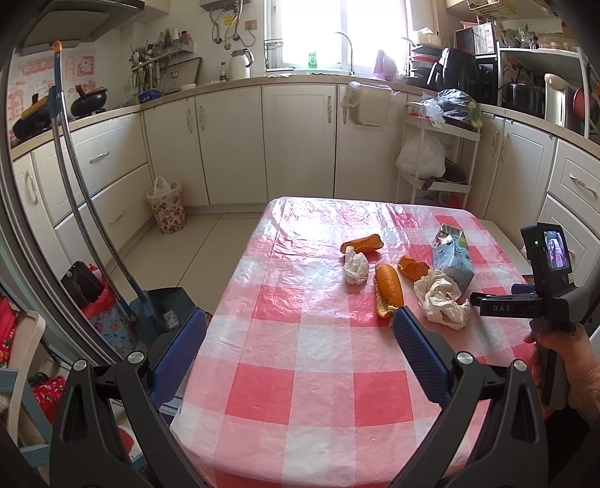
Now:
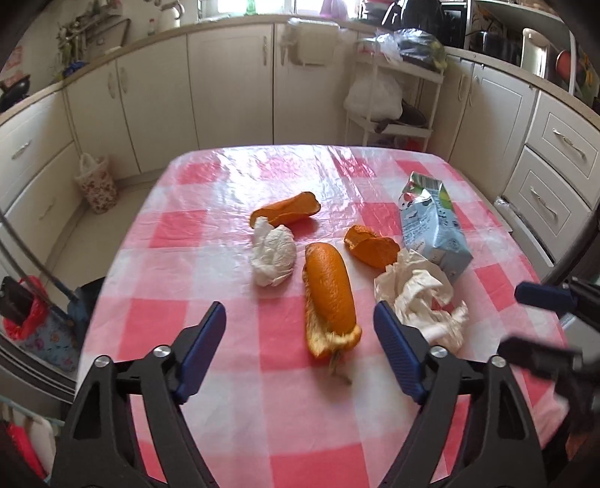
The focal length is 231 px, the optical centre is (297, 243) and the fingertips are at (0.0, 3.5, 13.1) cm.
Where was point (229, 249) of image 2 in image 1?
[327, 264]
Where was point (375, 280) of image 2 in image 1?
[414, 283]
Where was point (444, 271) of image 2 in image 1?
[456, 282]
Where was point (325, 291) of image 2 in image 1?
[387, 286]
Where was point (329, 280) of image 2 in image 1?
[390, 280]
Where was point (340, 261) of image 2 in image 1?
[395, 273]
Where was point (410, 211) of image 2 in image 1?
[439, 249]
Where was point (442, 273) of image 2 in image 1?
[454, 282]
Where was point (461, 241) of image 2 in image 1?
[467, 264]
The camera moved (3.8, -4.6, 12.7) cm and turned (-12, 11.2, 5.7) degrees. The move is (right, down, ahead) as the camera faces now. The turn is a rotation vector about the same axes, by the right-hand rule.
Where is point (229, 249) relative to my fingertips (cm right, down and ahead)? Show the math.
Same point in image 1: (327, 264)
Lens distortion: small
Without the rotation = (327, 264) rotated by (12, -11.2, -5.7) degrees = (281, 215)
Parallax in x = 281 - 229 = 52 px
Pixels from centre = 281 - 297 = -16 px
Depth = (focal length * move right - pixels from centre * move ahead) / parallax = (231 * 3.8 - (-16) * 12.7) / 52 = (877.8 - (-203.2)) / 52 = 1081 / 52 = 20.8 cm
Right of the camera: about -6.3 cm
Down from the camera: about 0.6 cm
From the fingertips = (right, down, depth) - fingertips = (-6.3, 0.6, 20.8) - (0.0, 3.5, 13.1) = (-6.3, -2.9, 7.7) cm
If I closed now, would that point be between the fingertips? no
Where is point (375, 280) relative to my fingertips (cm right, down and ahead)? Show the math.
Same point in image 1: (414, 283)
Lens distortion: large, but it mostly cancels out here
Without the rotation = (414, 283) rotated by (12, -11.2, -5.7) degrees = (362, 224)
Parallax in y = 224 - 280 = -56 px
Pixels from centre = 224 - 243 = -19 px
Depth = (focal length * move down - pixels from centre * move ahead) / parallax = (231 * (-4.6) - (-19) * 12.7) / (-56) = (-1062.6 - (-241.3)) / (-56) = -821.3 / (-56) = 14.7 cm
Right of the camera: about 5.1 cm
Down from the camera: about 2.5 cm
From the fingertips = (right, down, depth) - fingertips = (5.1, 2.5, 14.7) - (0.0, 3.5, 13.1) = (5.1, -1.0, 1.6) cm
If I closed now, would that point be between the fingertips? no
